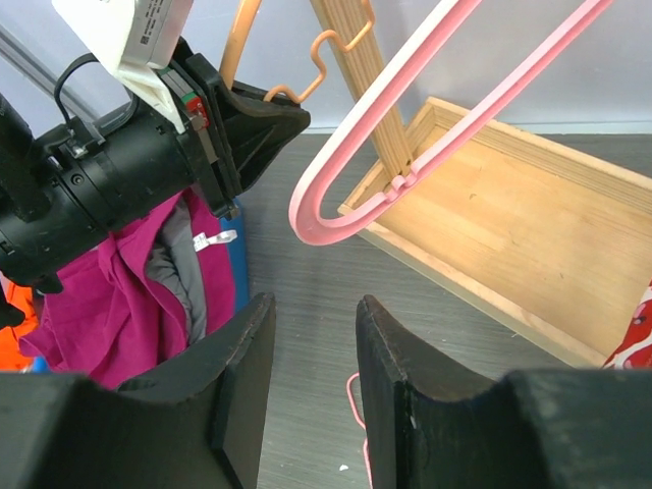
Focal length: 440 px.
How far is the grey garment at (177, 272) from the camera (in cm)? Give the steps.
Actual size ≈ 5.8 cm
Edge pixels: (150, 278), (200, 268)
Apparent size = sqrt((200 - 150)^2 + (278 - 268)^2) = 51 px
Depth = focal length * actual size / apparent size = 440 * 5.8 / 51 = 50.0 cm
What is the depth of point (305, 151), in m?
0.79
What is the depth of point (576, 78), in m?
0.58
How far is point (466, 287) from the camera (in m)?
0.55
